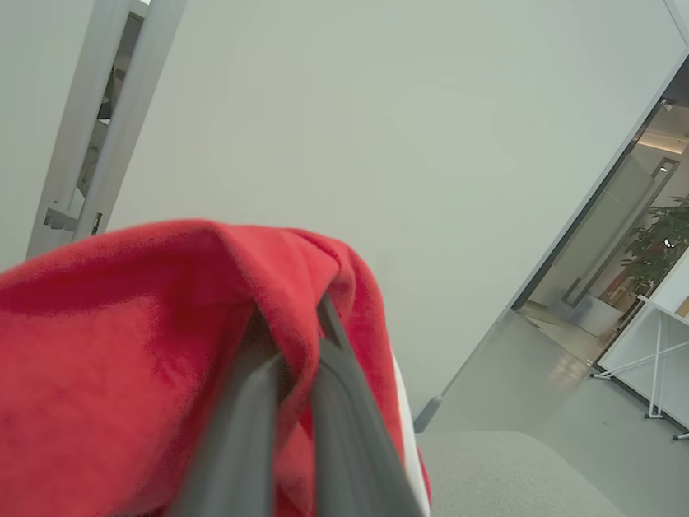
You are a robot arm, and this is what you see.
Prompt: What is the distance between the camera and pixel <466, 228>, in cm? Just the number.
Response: 84

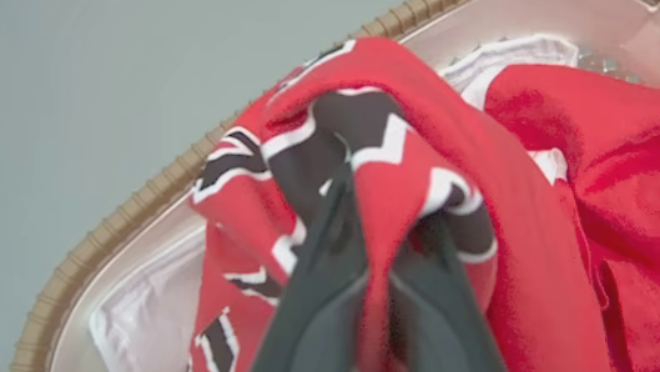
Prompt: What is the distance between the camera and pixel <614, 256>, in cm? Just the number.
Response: 25

